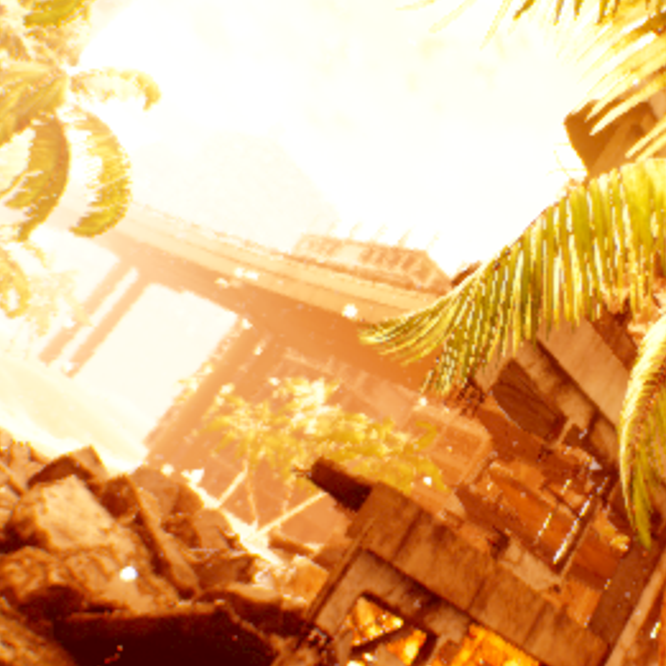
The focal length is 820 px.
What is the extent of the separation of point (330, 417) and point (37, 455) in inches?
1961

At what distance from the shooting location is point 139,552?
14.2m

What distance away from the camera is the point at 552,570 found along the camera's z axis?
1032cm

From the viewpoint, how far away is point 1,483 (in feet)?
53.1

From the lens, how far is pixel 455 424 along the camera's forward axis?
66.8 meters

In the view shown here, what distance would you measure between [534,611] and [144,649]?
4856 millimetres

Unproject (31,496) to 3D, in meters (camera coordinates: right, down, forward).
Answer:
(-4.33, 2.48, 13.75)

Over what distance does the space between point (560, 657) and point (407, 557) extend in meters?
3.34

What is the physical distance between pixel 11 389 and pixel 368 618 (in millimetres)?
52745

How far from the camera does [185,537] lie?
1743cm

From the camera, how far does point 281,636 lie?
583 inches

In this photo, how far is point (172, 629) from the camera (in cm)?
1014

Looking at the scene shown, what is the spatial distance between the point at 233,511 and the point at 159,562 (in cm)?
6540

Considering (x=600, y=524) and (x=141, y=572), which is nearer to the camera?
(x=141, y=572)

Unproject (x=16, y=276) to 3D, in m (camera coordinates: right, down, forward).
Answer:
(-13.00, -2.46, 39.27)

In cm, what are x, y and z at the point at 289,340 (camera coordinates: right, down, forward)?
(-293, 67, 7519)

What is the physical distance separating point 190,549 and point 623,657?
847cm

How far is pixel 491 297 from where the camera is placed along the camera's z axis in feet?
13.0

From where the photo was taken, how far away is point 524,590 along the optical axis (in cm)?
990
